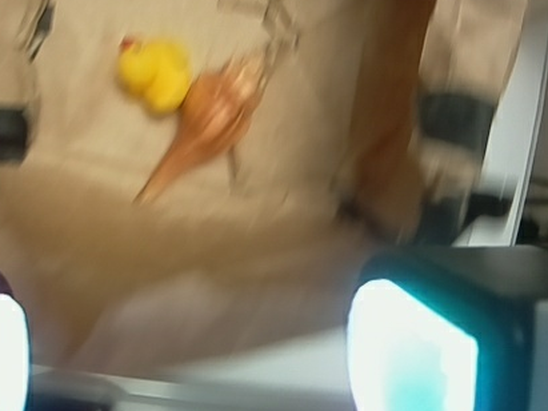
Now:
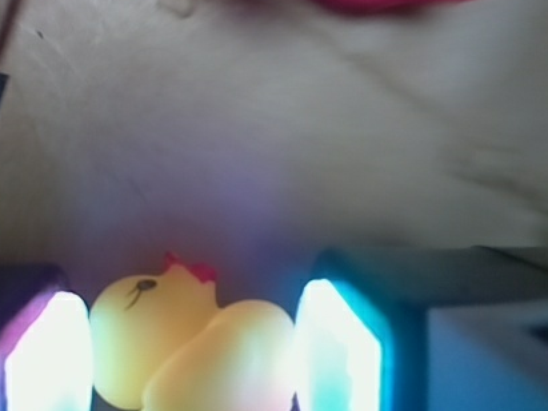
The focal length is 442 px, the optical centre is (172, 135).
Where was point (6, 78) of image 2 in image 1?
[51, 6]
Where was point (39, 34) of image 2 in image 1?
out of view
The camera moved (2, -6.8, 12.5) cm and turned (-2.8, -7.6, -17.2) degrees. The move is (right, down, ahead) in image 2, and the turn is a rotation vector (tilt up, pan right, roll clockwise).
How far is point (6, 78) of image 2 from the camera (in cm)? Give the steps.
Match in image 1: (51, 6)
Lens distortion: small
With the camera's turn undone = (51, 6) rotated by (2.8, 7.6, 17.2) degrees = (156, -36)
Parallax in x = 156 - 6 = 150 px
Pixels from centre = 156 - 172 = -16 px
Depth = (focal length × move right - pixels from centre × move ahead) / parallax = (442 × 2 - (-16) × 12.5) / 150 = (884 - (-200)) / 150 = 1084 / 150 = 7.2 cm
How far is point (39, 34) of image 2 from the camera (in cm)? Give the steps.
Match in image 1: out of view, so can't triangulate
Estimated depth ≈ 7.1 cm
